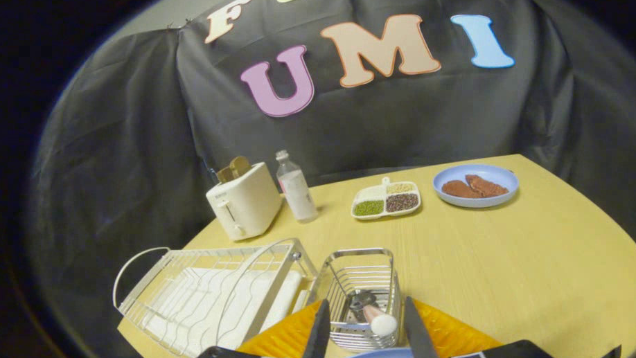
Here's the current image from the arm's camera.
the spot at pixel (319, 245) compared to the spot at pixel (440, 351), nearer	spot at pixel (440, 351)
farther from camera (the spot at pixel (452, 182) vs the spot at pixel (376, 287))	spot at pixel (452, 182)
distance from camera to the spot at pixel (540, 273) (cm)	15.8
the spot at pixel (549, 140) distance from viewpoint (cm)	46.6
